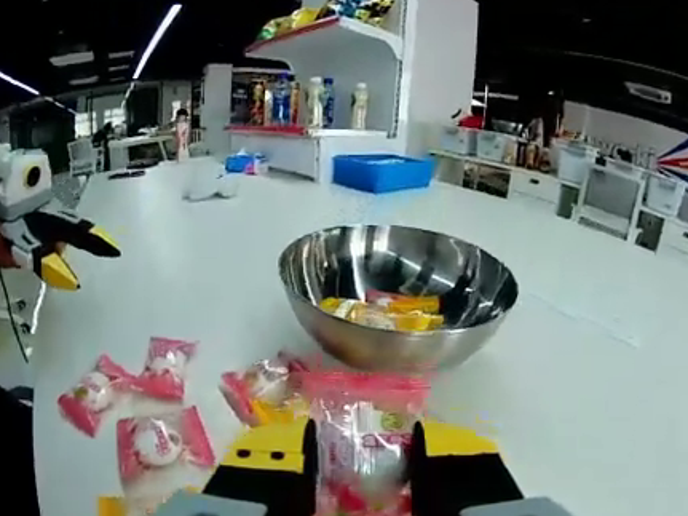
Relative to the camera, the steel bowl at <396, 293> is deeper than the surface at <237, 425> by 12.6 centimetres.
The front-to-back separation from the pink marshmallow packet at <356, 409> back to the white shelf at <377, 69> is 99.8 centimetres.
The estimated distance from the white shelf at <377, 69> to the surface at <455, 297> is 108.2 centimetres.
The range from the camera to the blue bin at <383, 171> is 91.8 centimetres.
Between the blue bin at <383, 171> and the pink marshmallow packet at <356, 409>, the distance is 86.9 centimetres.
